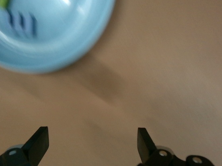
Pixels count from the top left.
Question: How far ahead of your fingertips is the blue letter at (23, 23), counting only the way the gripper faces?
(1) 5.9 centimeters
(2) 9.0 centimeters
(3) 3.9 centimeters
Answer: 3

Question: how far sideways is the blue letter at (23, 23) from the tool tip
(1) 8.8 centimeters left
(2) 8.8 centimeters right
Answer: 1

